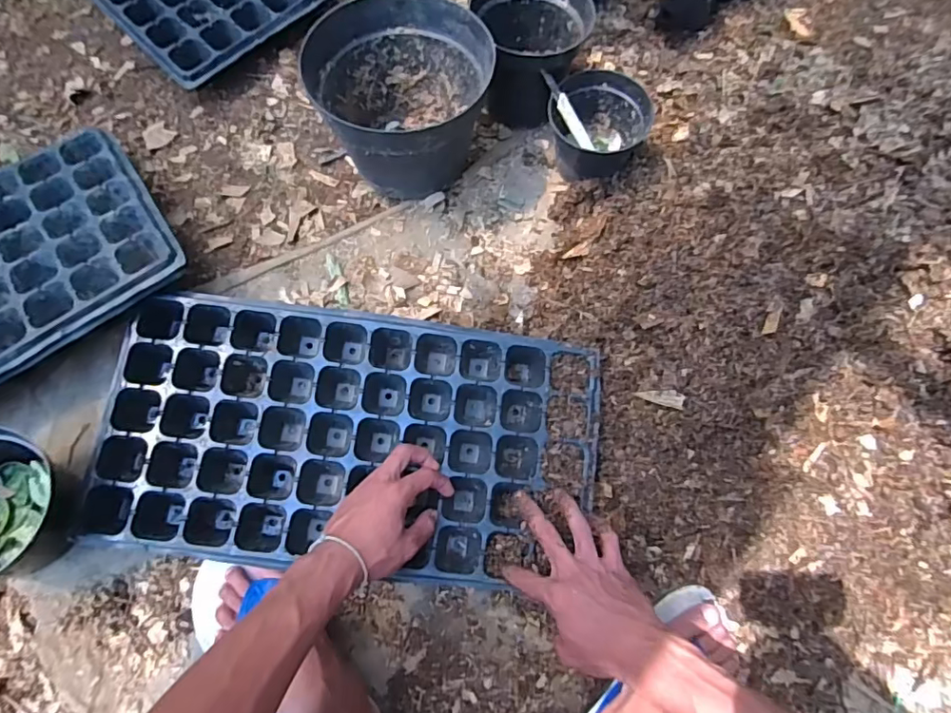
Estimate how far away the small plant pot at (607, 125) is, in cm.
71.9
